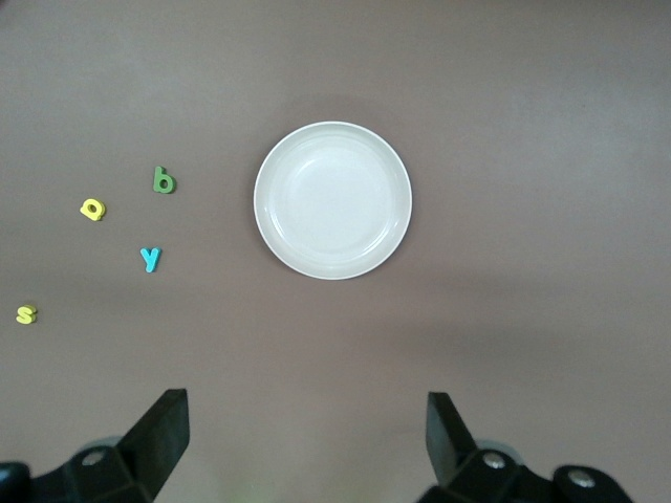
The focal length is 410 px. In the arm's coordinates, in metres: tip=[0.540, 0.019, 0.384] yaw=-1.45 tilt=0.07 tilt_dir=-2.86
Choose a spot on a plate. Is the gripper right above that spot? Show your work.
Plate: pixel (331, 189)
Spot straight below the gripper: (323, 244)
Offset right in the picture ≈ 0.013 m
Offset up in the picture ≈ 0.072 m
Picture right, in the arm's axes = (cos(yaw), sin(yaw)) = (cos(-1.45), sin(-1.45)) = (0.121, -0.993)
Picture up, in the arm's axes = (-sin(yaw), cos(yaw)) = (0.993, 0.121)
Move = offset right * picture right + offset up * picture up = 0.013 * (0.121, -0.993) + 0.072 * (0.993, 0.121) = (0.073, -0.004) m
Goal = tip + move = (0.540, 0.019) + (0.073, -0.004) = (0.613, 0.015) m
Distance to move = sqrt(0.073^2 + (-0.004)^2) = 0.073 m
Lined up (within 0.02 m)? 0.073 >= 0.02, so no
